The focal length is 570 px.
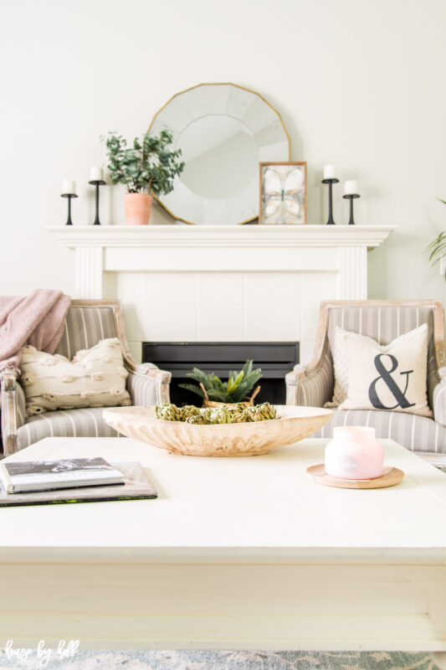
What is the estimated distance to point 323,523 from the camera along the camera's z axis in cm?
81

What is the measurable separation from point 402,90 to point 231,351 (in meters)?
1.70

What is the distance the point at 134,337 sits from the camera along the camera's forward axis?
301cm

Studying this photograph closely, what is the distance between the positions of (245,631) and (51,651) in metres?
0.63

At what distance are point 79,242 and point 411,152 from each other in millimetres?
1844

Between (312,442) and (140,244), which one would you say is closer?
(312,442)

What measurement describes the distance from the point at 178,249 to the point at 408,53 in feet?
5.44

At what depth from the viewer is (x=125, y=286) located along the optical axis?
3.01 metres

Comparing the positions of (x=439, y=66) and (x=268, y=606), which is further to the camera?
(x=439, y=66)

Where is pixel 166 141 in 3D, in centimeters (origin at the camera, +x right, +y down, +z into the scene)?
(-29, -99, 292)

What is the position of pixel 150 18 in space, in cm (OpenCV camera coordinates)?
(-40, -174, 314)

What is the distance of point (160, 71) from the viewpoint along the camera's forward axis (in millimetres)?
3131

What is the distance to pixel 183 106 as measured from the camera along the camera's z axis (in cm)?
309

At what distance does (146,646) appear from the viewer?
2.42 feet

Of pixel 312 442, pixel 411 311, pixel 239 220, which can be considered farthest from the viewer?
pixel 239 220

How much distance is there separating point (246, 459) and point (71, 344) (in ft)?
5.37

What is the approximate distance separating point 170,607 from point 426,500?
1.45 ft

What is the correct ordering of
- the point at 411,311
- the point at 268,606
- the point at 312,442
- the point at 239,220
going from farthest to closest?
the point at 239,220
the point at 411,311
the point at 312,442
the point at 268,606

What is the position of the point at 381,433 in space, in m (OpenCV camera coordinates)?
(0.56, 0.35, 2.02)

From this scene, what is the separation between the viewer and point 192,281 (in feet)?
9.86

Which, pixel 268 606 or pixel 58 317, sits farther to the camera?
pixel 58 317

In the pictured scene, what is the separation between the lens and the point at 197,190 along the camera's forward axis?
122 inches

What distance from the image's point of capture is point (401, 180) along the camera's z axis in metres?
3.11
